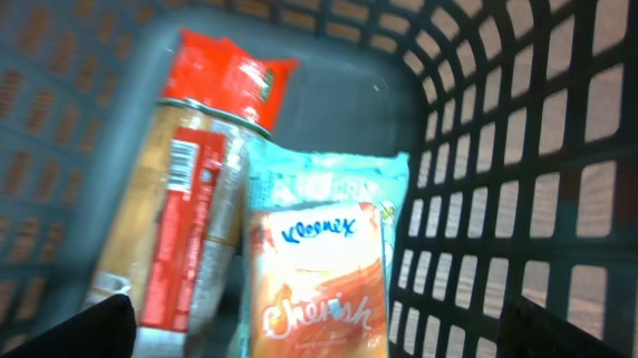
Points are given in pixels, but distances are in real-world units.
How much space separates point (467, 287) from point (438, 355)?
4.1 cm

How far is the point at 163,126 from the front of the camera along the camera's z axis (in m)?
0.241

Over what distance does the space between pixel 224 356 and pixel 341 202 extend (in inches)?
6.87

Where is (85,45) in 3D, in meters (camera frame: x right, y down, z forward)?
(-0.142, -0.081, 0.216)

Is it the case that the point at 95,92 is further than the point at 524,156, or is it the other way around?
the point at 95,92

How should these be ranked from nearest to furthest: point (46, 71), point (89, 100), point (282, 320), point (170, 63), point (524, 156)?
point (282, 320), point (524, 156), point (46, 71), point (89, 100), point (170, 63)

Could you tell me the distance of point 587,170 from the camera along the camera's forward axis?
0.434 feet

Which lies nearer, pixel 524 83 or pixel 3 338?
pixel 524 83

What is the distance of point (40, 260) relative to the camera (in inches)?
8.60

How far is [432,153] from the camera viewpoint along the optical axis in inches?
10.14

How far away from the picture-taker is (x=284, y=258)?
5.22 inches

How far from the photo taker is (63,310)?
23.3cm

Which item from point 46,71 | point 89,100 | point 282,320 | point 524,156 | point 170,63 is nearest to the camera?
point 282,320

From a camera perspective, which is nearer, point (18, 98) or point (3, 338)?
point (18, 98)

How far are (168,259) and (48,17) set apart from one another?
14.7 centimetres

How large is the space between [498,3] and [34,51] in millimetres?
244

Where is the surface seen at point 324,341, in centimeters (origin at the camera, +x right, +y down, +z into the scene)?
(0.2, 6.0, 13.2)

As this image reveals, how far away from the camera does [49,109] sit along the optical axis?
0.659 feet

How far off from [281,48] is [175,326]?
0.709ft

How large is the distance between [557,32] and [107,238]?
0.277 meters

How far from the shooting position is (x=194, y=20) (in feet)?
0.915

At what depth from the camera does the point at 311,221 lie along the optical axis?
0.449 feet

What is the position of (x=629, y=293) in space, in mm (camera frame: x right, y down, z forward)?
(92, 34, 108)
